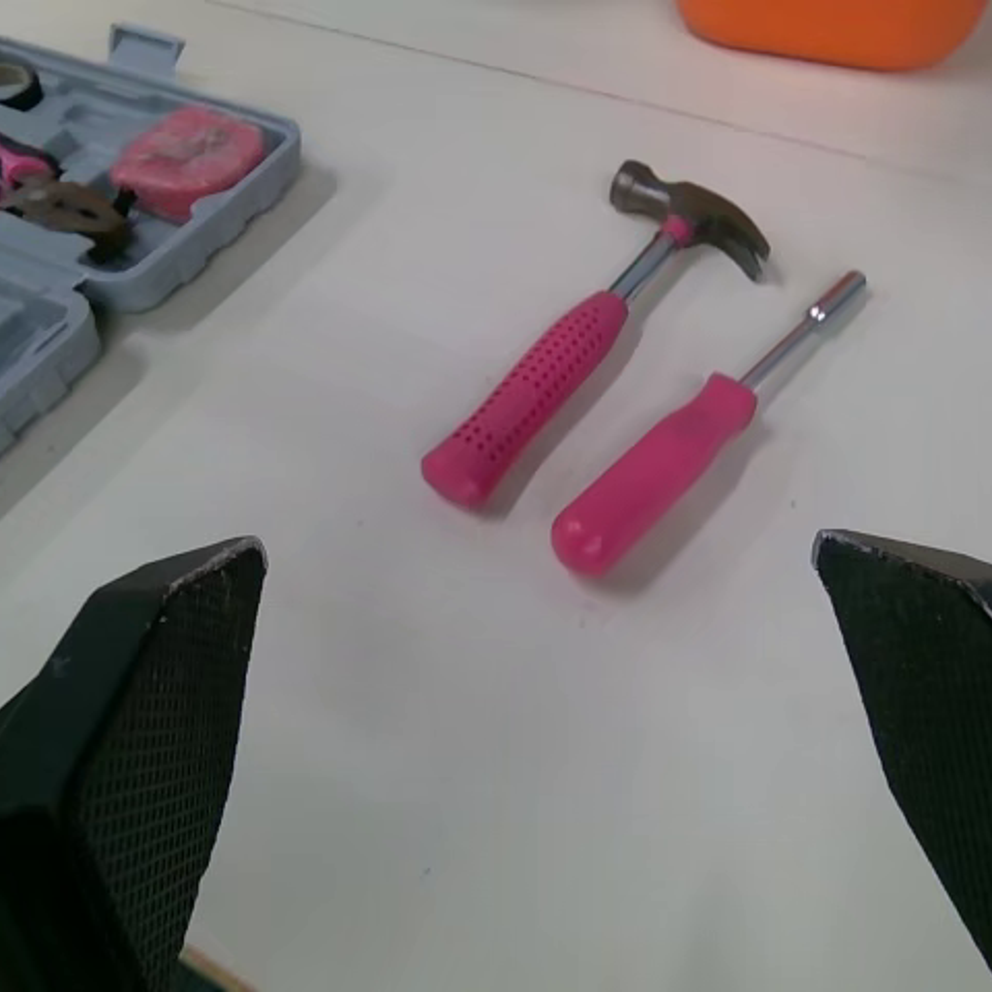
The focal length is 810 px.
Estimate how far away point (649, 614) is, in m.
0.227
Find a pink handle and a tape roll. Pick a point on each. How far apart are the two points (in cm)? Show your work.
Pink handle: at (656, 474), depth ≈ 23.6 cm
Tape roll: at (7, 83), depth ≈ 39.2 cm
Difference in the image plane ≈ 34.4 cm
Depth difference = 39.2 - 23.6 = 15.6 cm
Total distance = sqrt(difference in the image plane^2 + depth difference^2) = sqrt(34.4^2 + 15.6^2) = 37.8 cm
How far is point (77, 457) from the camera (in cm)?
26.1
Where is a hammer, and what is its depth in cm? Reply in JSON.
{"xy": [466, 466], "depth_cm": 24.6}
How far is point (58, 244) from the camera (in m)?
0.302
